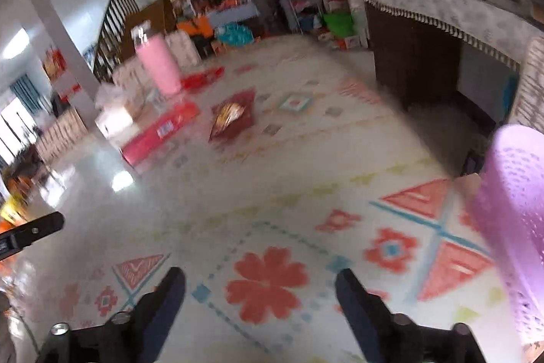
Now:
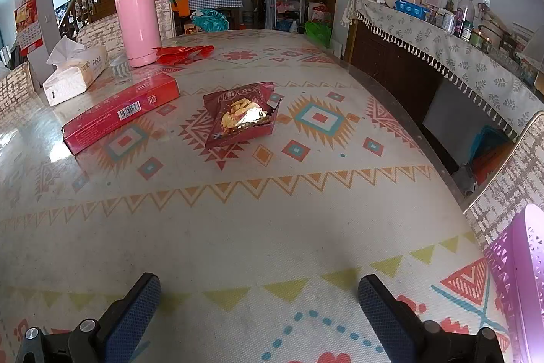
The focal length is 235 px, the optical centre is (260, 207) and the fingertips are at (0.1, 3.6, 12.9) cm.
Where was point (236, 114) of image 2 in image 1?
[224, 115]
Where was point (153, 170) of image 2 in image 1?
[182, 162]
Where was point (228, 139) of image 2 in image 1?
[225, 133]
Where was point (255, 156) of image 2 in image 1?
[243, 140]
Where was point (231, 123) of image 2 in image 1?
[222, 122]
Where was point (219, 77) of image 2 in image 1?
[227, 91]
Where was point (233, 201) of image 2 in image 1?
[227, 169]
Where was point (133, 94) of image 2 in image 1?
[167, 117]
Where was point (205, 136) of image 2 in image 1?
[209, 135]
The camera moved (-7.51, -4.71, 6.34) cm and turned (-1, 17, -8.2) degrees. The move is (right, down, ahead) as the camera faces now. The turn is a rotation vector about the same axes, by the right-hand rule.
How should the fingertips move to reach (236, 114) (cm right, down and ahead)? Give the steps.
Same point in image 1: (224, 115)
Lens distortion: small
With the camera's turn undone = (224, 115) rotated by (1, -17, 8.2) degrees = (162, 92)
Shift in x = 162 - 236 = -74 px
Pixels from centre = 162 - 260 = -98 px
Depth = (focal length * move right - pixels from centre * move ahead) / shift = (235 * (-7.51) - (-98) * 6.34) / (-74) = (-1764.85 - (-621.32)) / (-74) = -1143.53 / (-74) = 15.5 cm
Right of the camera ~ -1.7 cm
Down from the camera ~ -6.5 cm
Offset = (right, down, depth) - fingertips = (-1.7, -6.5, 15.5) - (0.1, 3.6, 12.9) = (-1.8, -10.1, 2.6) cm
Would the fingertips close on that exact spot? no
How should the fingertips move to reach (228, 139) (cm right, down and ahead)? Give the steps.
Same point in image 1: (225, 133)
Lens distortion: small
With the camera's turn undone = (225, 133) rotated by (1, -17, 8.2) degrees = (161, 112)
Shift in x = 161 - 228 = -67 px
Pixels from centre = 161 - 260 = -99 px
Depth = (focal length * move right - pixels from centre * move ahead) / shift = (235 * (-7.51) - (-99) * 6.34) / (-67) = (-1764.85 - (-627.66)) / (-67) = -1137.19 / (-67) = 17.0 cm
Right of the camera ~ -2.4 cm
Down from the camera ~ -5.1 cm
Offset = (right, down, depth) - fingertips = (-2.4, -5.1, 17.0) - (0.1, 3.6, 12.9) = (-2.5, -8.7, 4.1) cm
Would the fingertips close on that exact spot? no
